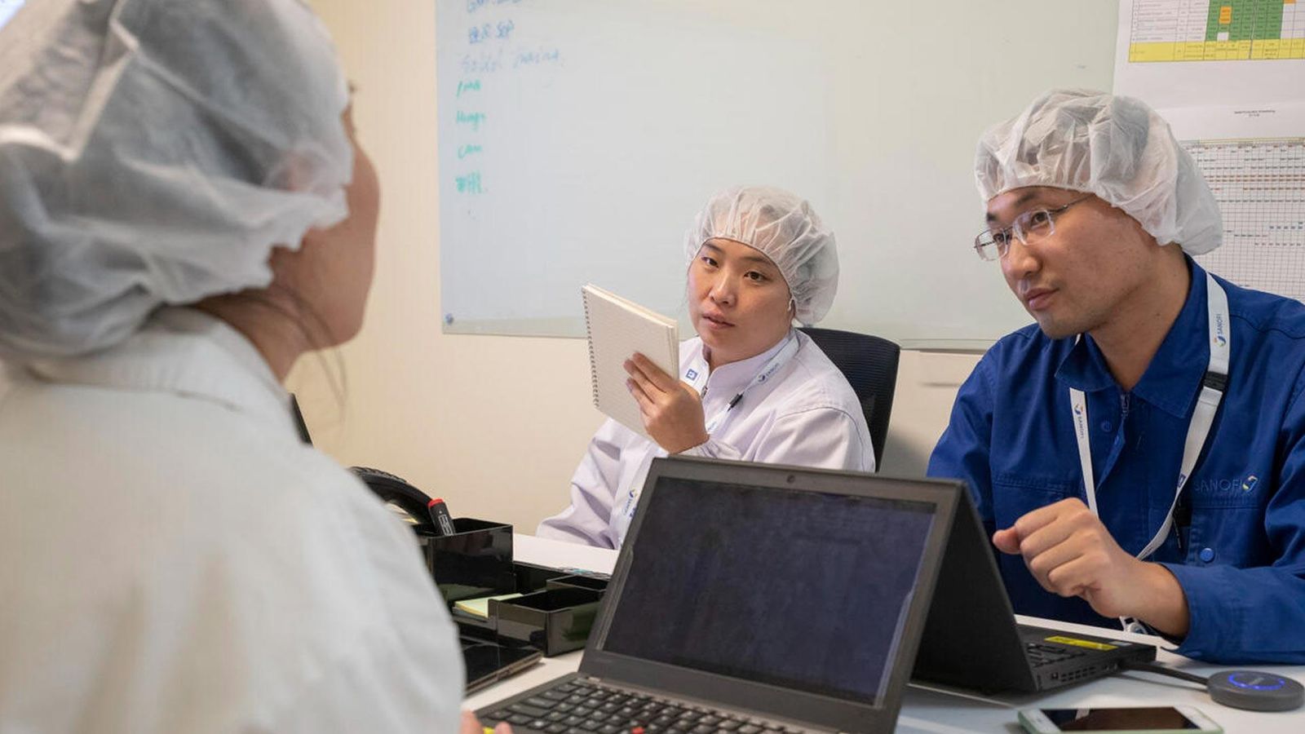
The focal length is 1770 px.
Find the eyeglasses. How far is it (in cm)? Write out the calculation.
Position in the image: (1021, 230)
Endpoints: (975, 251), (1091, 196)
Apparent span = sqrt((1091 - 975)**2 + (251 - 196)**2) = 128 px
Real span ~ 16.1 cm
Distance = focal length * real span / apparent span = 1770 * 16.1 / 128 = 222.6 cm
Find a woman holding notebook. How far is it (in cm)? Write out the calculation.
Position in the image: (732, 364)
Endpoints: (612, 547), (824, 226)
Apparent span = sqrt((824 - 612)**2 + (547 - 226)**2) = 385 px
Real span ~ 57.8 cm
Distance = focal length * real span / apparent span = 1770 * 57.8 / 385 = 265.7 cm
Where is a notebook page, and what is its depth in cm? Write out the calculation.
Position in the image: (620, 345)
Endpoints: (620, 297), (630, 429)
Apparent span = sqrt((630 - 620)**2 + (429 - 297)**2) = 132 px
Real span ~ 18.4 cm
Distance = focal length * real span / apparent span = 1770 * 18.4 / 132 = 246.7 cm
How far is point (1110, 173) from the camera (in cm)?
218.1
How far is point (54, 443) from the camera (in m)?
1.29
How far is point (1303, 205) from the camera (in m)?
2.57
